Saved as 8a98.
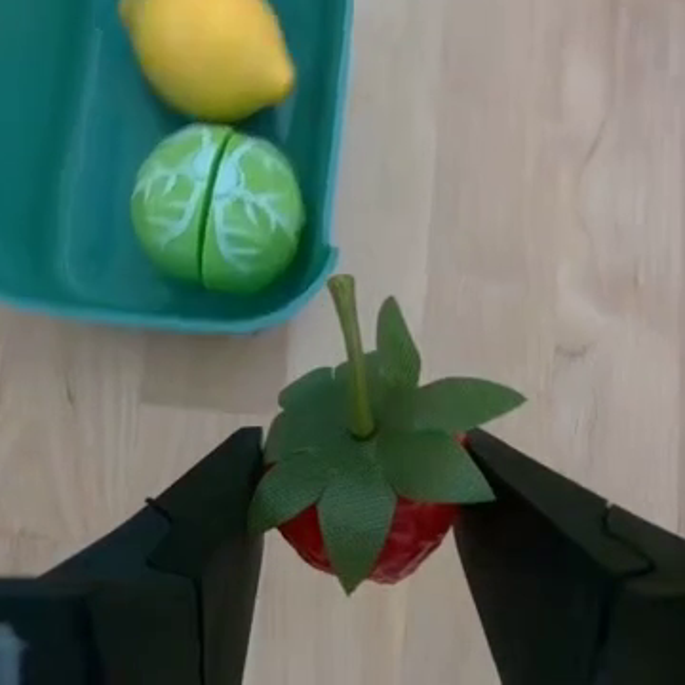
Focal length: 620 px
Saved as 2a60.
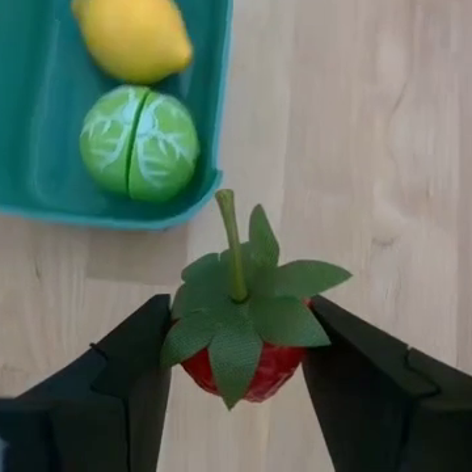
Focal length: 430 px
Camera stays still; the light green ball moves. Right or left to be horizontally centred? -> right
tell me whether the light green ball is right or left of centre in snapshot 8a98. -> left
